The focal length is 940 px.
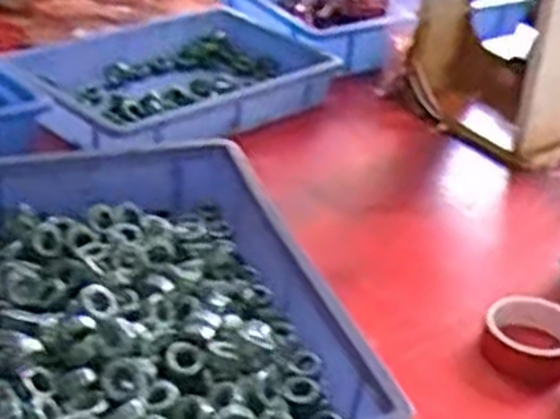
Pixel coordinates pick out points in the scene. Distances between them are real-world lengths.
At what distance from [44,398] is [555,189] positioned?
66.0 cm

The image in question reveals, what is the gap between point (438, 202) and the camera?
1.066 m

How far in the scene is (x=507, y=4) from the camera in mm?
1396

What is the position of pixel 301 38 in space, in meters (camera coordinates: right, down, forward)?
(0.028, -0.224, 1.248)

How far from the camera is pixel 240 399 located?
667mm

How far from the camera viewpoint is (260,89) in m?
1.136

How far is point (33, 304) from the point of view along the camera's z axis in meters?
0.748

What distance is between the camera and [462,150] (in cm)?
122.0

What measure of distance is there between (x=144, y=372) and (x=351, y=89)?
0.650m

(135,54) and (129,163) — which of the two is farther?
(135,54)

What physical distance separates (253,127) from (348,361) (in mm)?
492

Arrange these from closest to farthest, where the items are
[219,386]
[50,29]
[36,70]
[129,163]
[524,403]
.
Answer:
[219,386] < [524,403] < [129,163] < [36,70] < [50,29]

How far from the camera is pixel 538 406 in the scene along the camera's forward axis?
76.5 centimetres

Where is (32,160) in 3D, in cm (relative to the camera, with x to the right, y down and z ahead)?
(-22.9, -4.5, 88.6)

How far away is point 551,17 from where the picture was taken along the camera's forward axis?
105.5 centimetres

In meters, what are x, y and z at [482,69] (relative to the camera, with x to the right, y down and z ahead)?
(0.275, -0.190, 1.277)

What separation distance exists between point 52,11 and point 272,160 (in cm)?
45.4

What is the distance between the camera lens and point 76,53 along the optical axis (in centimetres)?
124.6

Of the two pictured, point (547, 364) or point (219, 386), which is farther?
point (547, 364)

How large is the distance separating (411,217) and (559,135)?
9.90 inches

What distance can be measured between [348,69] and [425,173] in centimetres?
17.4

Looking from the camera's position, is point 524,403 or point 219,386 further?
point 524,403

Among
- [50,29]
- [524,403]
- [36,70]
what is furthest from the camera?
[50,29]
